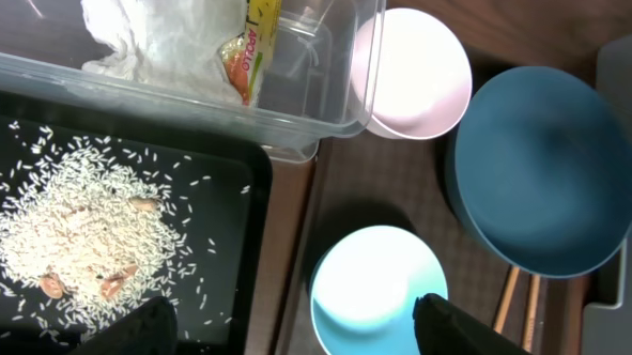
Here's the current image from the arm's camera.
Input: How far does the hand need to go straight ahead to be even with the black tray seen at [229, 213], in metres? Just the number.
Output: 0.192
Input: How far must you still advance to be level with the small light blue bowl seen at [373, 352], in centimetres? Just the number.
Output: 13.6
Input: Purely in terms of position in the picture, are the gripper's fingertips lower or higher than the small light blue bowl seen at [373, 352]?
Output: higher
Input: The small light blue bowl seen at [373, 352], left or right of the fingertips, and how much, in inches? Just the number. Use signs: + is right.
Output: 2.8
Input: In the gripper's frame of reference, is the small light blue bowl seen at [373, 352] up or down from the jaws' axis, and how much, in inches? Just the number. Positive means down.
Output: 7.2
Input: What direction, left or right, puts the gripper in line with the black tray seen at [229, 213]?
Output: left
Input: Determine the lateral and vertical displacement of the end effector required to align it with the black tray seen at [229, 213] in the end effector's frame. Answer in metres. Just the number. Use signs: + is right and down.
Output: [-0.055, 0.079]
